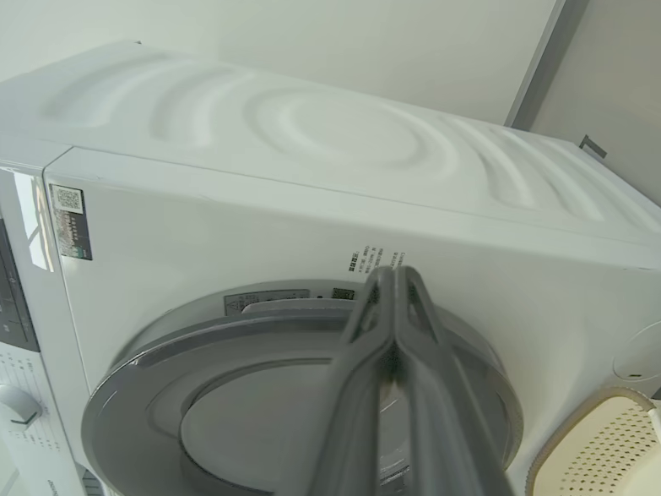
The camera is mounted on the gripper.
At what distance from the camera does point (617, 457) appear? Reply in plain English.
=> Somewhere near 478 mm.
Can you estimate how far point (617, 457) is from point (27, 60)? Reply in plain English.
=> Somewhere around 1308 mm.
what depth is point (562, 278) at
Reply in plain English.
=> Looks like 379 mm.
